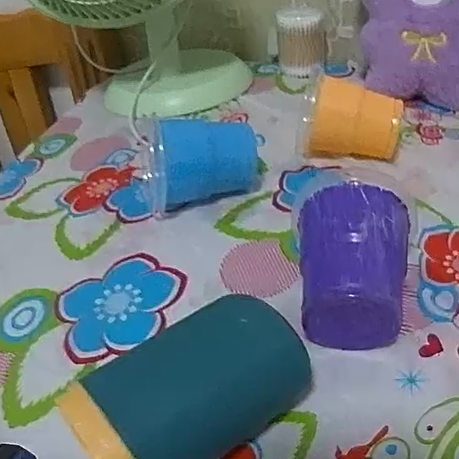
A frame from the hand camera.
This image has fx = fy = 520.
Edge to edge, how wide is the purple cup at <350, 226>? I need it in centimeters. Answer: 5.7 centimeters
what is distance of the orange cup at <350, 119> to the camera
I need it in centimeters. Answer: 39.1 centimeters
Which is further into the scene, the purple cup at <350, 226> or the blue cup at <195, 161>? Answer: the blue cup
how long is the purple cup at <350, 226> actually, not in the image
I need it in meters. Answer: 0.091 meters
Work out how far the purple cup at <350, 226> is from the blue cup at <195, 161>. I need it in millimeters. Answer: 143 millimeters
